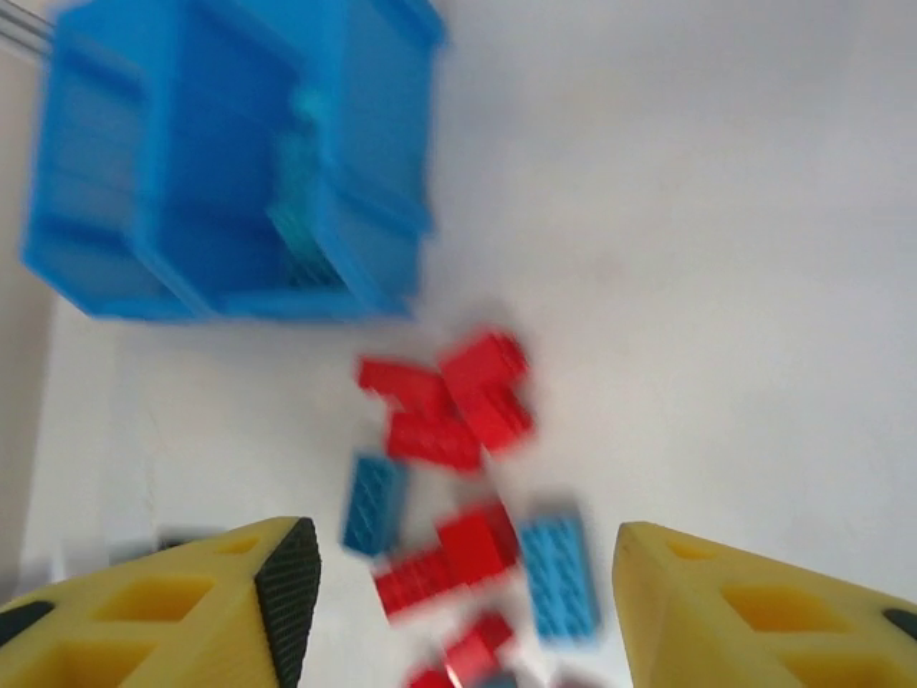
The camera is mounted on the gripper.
The physical length of the light blue lego at <562, 591> comes to roughly 2.5in.
Width-wise, the light blue lego at <562, 591> comes in at 1.3in.
Looking through the camera, the light blue lego at <562, 591> is about 11.7in away.
